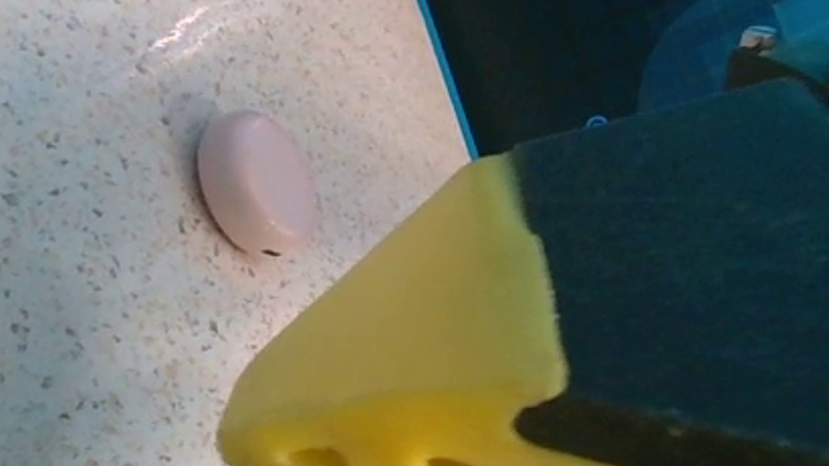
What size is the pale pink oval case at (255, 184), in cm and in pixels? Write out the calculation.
True size ≈ 4.8 cm
Edges: (236, 110), (274, 255)
Apparent size = sqrt((274 - 236)^2 + (255 - 110)^2) = 150 px
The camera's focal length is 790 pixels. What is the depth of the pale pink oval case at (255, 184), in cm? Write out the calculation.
Distance = focal length * true size / apparent size = 790 * 4.8 / 150 = 25.3 cm
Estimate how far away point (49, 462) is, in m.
0.163
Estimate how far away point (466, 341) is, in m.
0.059
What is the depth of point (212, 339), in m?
0.228
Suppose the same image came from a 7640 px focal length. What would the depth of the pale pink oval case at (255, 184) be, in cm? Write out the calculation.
Distance = focal length * true size / apparent size = 7640 * 4.8 / 150 = 244.5 cm
